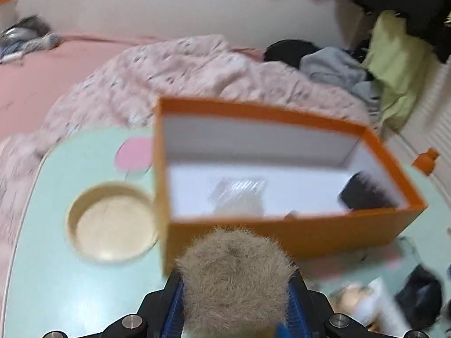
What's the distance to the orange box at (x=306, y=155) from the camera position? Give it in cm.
29.2 cm

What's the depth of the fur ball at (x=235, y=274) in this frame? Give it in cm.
9.6 cm

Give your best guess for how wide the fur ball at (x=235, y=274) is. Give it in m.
0.041 m

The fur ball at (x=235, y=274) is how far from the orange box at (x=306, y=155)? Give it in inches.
8.9 in

